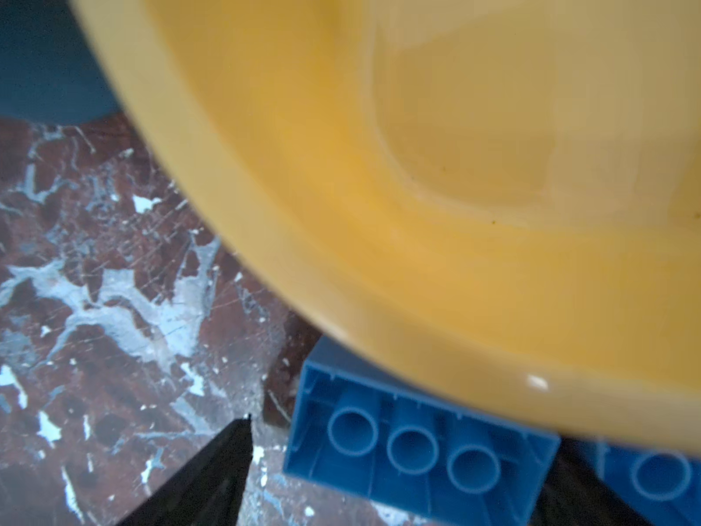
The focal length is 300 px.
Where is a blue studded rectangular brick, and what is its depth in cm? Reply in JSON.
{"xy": [429, 464], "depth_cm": 7.7}
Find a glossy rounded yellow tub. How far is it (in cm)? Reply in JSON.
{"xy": [514, 185], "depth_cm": 8.0}
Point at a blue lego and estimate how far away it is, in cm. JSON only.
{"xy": [680, 490], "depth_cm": 6.9}
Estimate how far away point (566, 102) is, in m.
0.08
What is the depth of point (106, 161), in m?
0.09
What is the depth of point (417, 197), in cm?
8.1
